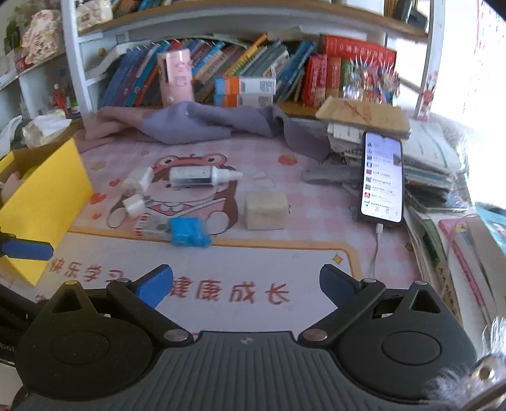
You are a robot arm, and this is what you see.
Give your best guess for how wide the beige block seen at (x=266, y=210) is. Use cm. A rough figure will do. 5
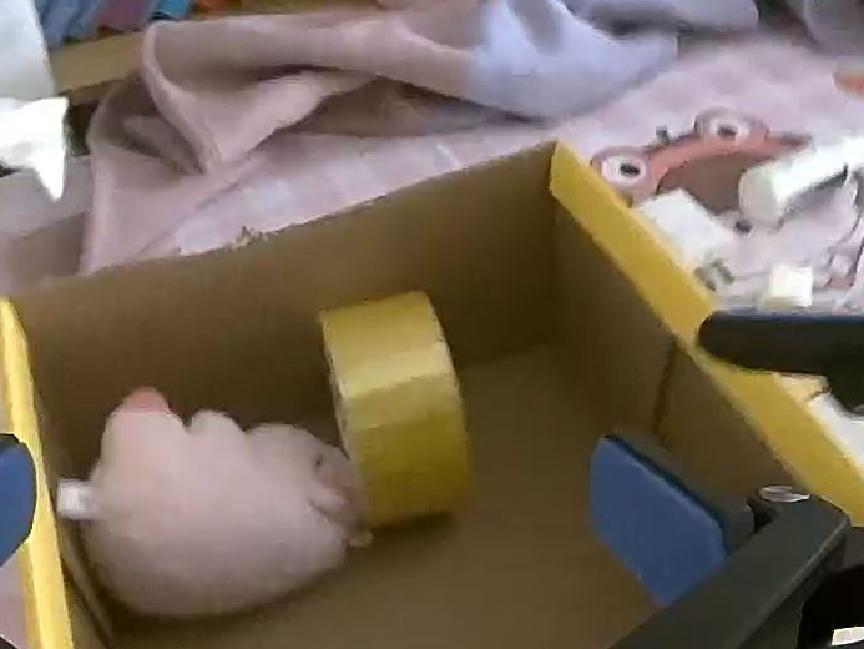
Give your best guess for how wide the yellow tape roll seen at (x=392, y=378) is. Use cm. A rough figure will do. 4
